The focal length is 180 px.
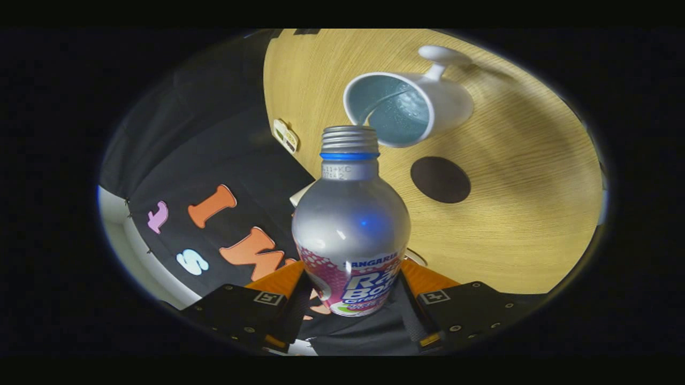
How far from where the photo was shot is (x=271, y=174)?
1.996ft

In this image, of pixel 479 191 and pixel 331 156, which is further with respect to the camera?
pixel 479 191

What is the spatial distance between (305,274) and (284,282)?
0.070 ft

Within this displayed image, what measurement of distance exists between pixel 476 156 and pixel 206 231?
0.772 meters

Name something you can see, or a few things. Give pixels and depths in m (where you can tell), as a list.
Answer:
- black cloth wall (213, 160): 0.523 m
- small sticker (286, 135)
- silver aluminium bottle (350, 224): 0.076 m
- white cup (409, 107)
- wooden table (508, 214)
- dark round coaster (440, 179): 0.199 m

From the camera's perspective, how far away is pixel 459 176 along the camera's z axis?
0.563 ft

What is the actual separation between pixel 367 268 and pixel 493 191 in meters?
0.175

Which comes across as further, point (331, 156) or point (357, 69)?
point (357, 69)

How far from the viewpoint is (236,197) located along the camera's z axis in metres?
0.556

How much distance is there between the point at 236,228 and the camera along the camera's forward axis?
0.547 meters

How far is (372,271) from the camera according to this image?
84 millimetres

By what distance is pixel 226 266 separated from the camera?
1.687 feet

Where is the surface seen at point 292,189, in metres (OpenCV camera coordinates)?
(-0.199, -0.045, 0.638)

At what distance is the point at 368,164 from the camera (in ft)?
0.270

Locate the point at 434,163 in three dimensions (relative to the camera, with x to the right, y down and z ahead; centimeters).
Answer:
(10.7, -4.9, 18.8)

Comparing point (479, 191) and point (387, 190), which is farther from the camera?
point (479, 191)

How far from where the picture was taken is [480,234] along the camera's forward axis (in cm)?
20.0

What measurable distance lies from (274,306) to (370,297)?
6.4 cm
